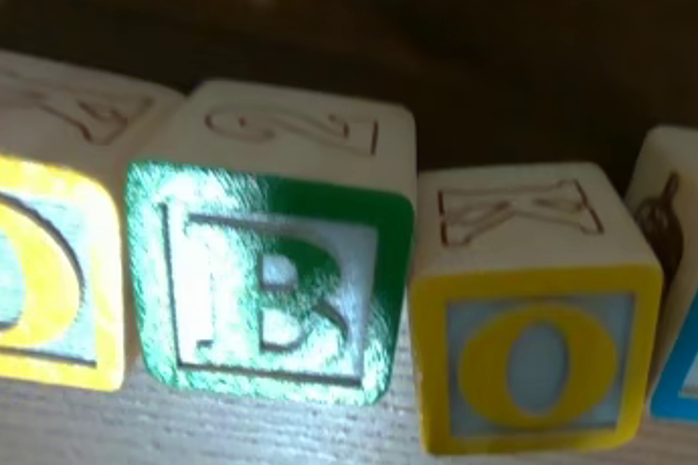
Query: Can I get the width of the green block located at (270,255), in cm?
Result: Around 3 centimeters across.
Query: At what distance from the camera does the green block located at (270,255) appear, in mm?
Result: 72 millimeters or so.
